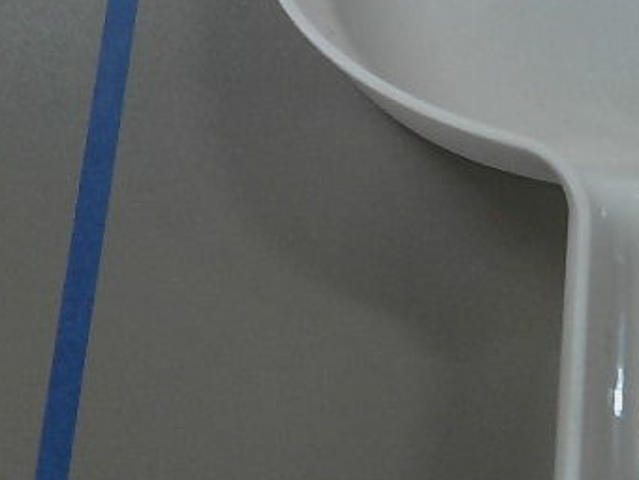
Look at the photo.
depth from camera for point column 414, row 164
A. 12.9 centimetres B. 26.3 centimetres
B
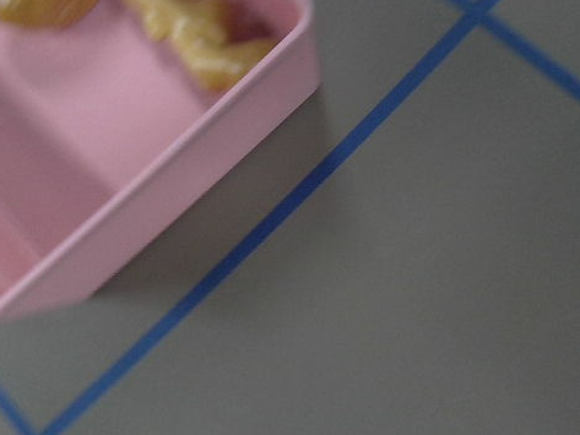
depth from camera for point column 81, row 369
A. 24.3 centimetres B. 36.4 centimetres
B
